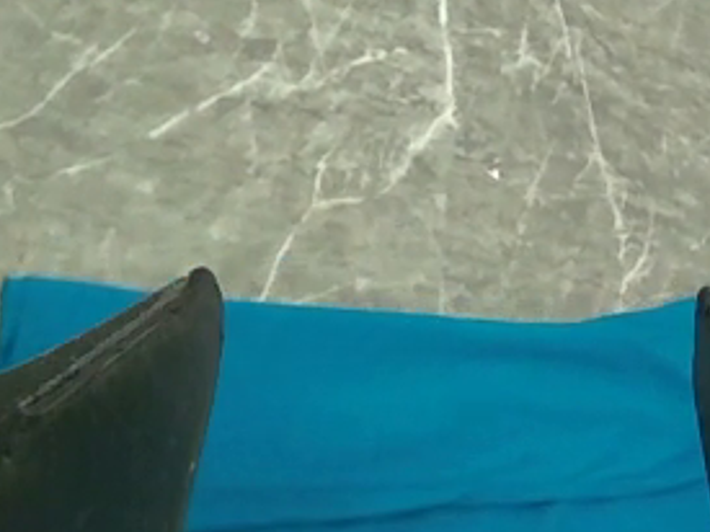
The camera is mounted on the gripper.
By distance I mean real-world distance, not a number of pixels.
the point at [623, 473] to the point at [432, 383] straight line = 4.8 inches
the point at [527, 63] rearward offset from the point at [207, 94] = 4.9 inches
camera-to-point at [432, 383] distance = 19.4 inches
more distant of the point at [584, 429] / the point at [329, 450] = the point at [584, 429]
